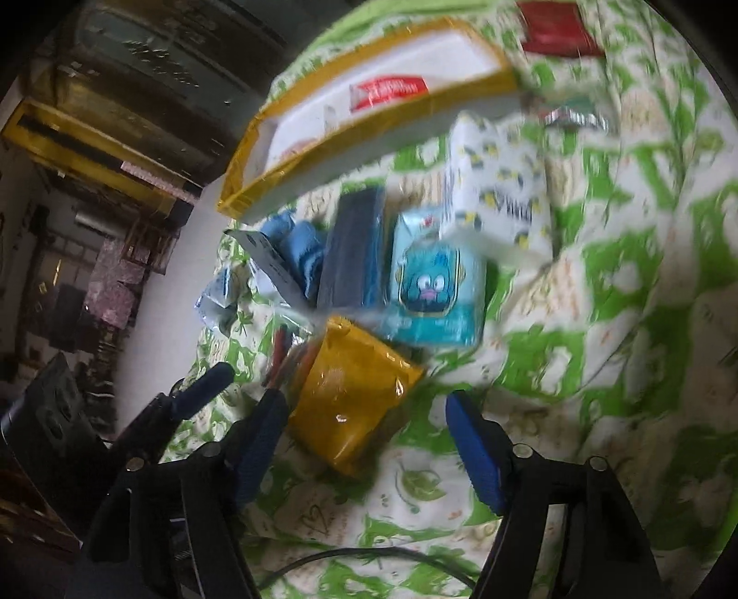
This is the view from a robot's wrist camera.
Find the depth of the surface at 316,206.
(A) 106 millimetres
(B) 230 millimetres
(B)
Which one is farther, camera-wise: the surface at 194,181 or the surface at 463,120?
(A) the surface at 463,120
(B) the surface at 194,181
(B)
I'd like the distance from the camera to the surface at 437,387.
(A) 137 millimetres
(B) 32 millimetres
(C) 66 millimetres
(A)
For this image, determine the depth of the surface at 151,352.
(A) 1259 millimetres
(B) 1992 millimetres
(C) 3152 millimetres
(B)
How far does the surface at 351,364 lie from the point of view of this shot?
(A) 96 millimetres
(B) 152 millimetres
(B)
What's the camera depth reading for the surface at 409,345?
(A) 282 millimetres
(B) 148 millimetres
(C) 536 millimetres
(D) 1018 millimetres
(B)
